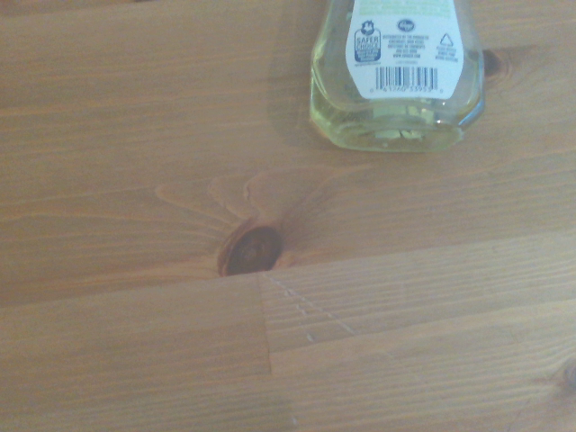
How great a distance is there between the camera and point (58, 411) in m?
0.233

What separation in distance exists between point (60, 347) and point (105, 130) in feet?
0.328

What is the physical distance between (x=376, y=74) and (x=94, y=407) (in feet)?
0.604

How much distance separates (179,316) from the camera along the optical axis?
0.241 meters

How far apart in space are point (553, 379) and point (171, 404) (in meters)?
0.166

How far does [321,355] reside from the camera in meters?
0.239

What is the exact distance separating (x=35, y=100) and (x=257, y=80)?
0.105m

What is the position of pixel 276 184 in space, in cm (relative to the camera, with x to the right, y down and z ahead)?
(-0.4, -1.8, 25.4)

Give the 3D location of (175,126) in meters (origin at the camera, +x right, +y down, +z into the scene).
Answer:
(-0.052, -0.046, 0.258)

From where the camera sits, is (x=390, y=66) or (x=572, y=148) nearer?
(x=390, y=66)

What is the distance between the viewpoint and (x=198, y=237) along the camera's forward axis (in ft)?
0.814

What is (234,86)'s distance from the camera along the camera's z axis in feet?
0.861

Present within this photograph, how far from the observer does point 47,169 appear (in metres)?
0.253

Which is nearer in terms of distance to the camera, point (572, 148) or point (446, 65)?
point (446, 65)

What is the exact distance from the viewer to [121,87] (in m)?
0.261

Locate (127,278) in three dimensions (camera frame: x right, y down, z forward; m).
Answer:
(-0.071, 0.025, 0.244)

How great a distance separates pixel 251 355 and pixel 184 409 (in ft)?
0.117

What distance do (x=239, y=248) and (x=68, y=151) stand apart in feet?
0.301

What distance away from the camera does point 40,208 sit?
0.817ft

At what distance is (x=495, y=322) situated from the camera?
24.4 centimetres
